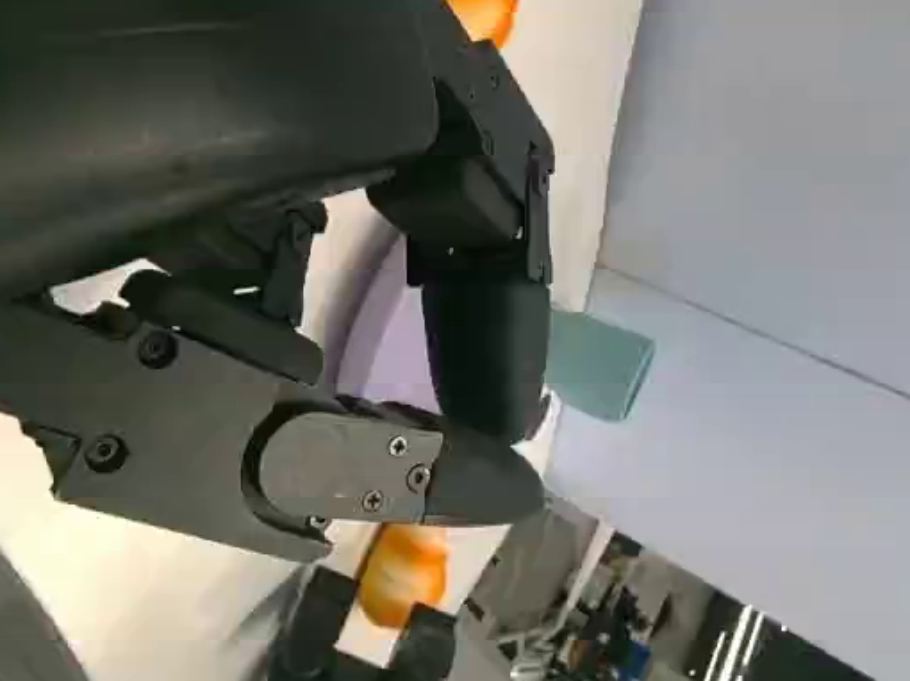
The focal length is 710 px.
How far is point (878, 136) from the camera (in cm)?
49.0
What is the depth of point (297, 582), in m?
0.407
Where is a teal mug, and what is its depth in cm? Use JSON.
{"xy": [602, 368], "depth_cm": 57.3}
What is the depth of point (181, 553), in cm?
28.9
